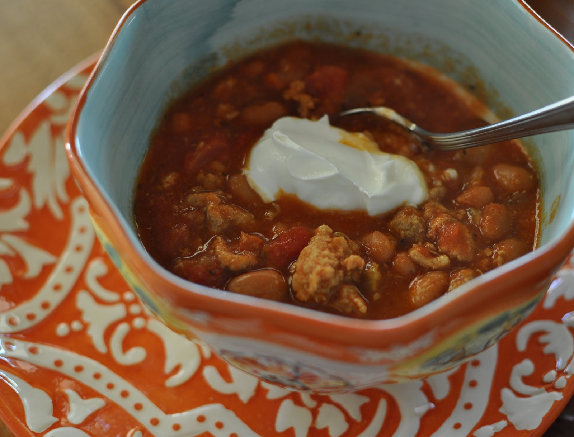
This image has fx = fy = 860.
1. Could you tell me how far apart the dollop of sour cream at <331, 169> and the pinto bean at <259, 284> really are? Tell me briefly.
Approximately 4.5 centimeters.
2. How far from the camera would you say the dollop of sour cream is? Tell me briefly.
Approximately 24.0 centimeters.
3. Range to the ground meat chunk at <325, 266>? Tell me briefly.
About 21.2 centimeters from the camera.
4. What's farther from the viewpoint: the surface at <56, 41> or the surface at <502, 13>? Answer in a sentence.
I think the surface at <56, 41>.
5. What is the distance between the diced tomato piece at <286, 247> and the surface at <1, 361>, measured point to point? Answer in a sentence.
It comes to 7.8 centimeters.
